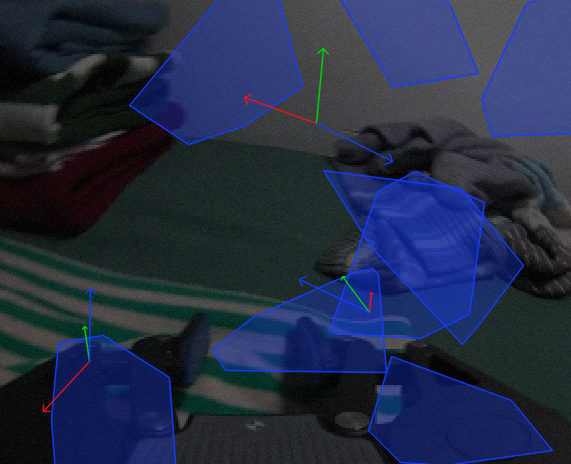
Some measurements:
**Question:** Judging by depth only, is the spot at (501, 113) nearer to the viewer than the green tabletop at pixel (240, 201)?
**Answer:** nope

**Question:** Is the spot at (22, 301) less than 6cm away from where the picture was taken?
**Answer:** nope

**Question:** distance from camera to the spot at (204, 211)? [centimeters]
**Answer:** 25.9cm

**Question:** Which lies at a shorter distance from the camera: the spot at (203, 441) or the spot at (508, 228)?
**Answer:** the spot at (203, 441)

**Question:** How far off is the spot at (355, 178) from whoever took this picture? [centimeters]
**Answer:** 32.9cm

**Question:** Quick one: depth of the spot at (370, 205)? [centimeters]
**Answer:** 27.3cm

